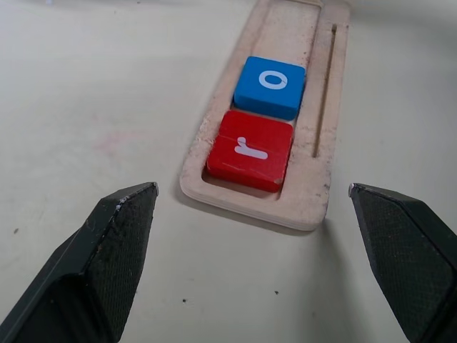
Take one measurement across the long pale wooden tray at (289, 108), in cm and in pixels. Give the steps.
Real size ≈ 6.1 cm
Edge pixels: (216, 90), (337, 120)
Size in the image = √((337 − 216)² + (120 − 90)²) = 125 px
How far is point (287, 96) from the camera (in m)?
0.135
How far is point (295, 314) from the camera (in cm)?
9.5
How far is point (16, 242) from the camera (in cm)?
10.5
